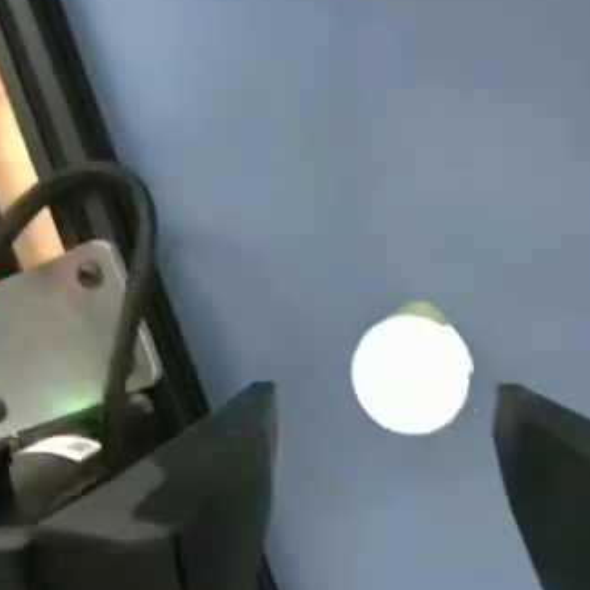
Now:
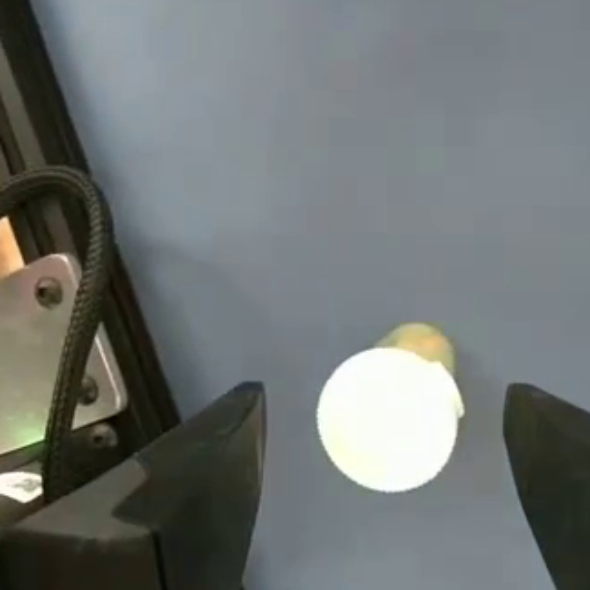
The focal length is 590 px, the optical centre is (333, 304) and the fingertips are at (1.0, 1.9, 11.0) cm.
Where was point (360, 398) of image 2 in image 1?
[385, 360]
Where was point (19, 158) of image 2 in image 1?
[59, 153]
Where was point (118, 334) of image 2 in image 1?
[152, 314]
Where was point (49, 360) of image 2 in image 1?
[92, 337]
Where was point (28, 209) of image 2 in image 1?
[67, 200]
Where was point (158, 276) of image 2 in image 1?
[183, 261]
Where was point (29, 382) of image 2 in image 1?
[70, 358]
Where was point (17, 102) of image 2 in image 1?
[59, 102]
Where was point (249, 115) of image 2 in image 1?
[268, 115]
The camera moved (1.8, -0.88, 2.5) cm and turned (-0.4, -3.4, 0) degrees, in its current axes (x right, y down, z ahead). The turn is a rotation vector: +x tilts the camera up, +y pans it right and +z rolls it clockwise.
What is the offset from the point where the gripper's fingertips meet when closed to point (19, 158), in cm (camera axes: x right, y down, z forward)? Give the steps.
Same point in image 1: (59, 153)
Lens distortion: small
Without the rotation = (59, 153) rotated by (0.4, 3.4, 0) degrees = (100, 152)
Parallax in x = 100 - 19 = 81 px
Pixels from centre = 100 - 333 = -233 px
Depth = (focal length · move right - pixels from centre · move ahead) / parallax = (590 · 1.8 - (-233) · 2.5) / 81 = (1062 - (-582.5)) / 81 = 1644.5 / 81 = 20.3 cm
Right of the camera ≈ -11.0 cm
Down from the camera ≈ -5.1 cm
From the fingertips = (right, down, depth) - fingertips = (-11.0, -5.1, 20.3) - (1.0, 1.9, 11.0) = (-12.0, -7.0, 9.3) cm
If I closed now, would that point be between the fingertips? no
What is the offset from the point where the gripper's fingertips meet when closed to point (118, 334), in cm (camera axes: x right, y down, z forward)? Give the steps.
Same point in image 1: (152, 314)
Lens distortion: small
Without the rotation = (152, 314) rotated by (0.4, 3.4, 0) degrees = (190, 310)
Parallax in x = 190 - 118 = 72 px
Pixels from centre = 190 - 333 = -143 px
Depth = (focal length · move right - pixels from centre · move ahead) / parallax = (590 · 1.8 - (-143) · 2.5) / 72 = (1062 - (-357.5)) / 72 = 1419.5 / 72 = 19.7 cm
Right of the camera = (x - centre x) · depth / focal length = (118 - 333) · 19.7 / 590 = -7.2 cm
Down from the camera = (y - centre y) · depth / focal length = (334 - 304) · 19.7 / 590 = 1.0 cm
From the fingertips = (right, down, depth) - fingertips = (-7.2, 1.0, 19.7) - (1.0, 1.9, 11.0) = (-8.2, -0.9, 8.7) cm
If I closed now, would that point be between the fingertips? no
